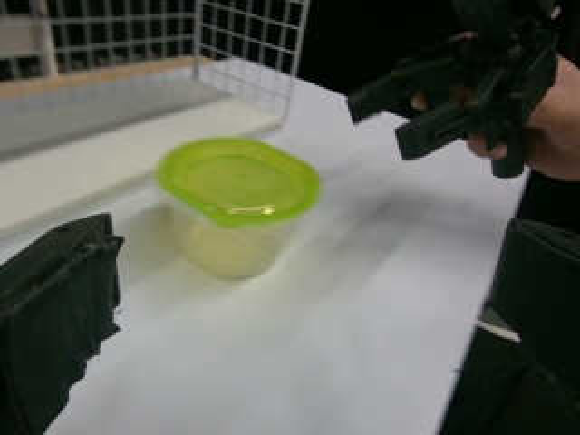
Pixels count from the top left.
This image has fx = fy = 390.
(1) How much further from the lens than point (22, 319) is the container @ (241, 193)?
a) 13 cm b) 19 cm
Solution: b
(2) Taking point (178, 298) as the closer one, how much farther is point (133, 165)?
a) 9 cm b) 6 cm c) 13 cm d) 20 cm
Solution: a
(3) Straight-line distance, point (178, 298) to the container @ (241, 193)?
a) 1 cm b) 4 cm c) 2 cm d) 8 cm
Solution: d
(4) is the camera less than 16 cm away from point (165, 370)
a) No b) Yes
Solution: a
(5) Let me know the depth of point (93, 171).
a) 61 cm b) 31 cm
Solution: b
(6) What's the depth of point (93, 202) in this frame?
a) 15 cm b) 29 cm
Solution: b
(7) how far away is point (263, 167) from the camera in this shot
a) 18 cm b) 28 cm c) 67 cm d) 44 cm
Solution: b
